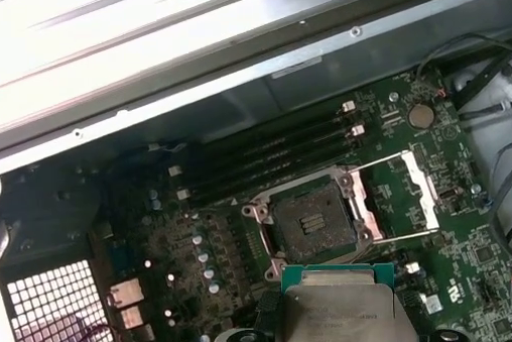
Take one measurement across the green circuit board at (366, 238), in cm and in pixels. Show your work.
Real span ≈ 28.3 cm
Opposite edges: (157, 308), (488, 198)
Span in pixels = √((488 - 157)² + (308 - 198)²) = 349 px
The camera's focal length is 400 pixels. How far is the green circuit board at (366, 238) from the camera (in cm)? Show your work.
Distance from the camera = focal length · real span / span in pixels = 400 · 28.3 / 349 = 32.4 cm
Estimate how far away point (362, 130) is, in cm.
31.5
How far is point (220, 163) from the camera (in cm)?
33.2
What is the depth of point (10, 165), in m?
0.185
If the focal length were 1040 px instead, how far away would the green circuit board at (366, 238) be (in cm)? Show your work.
Distance from the camera = focal length · real span / span in pixels = 1040 · 28.3 / 349 = 84.3 cm
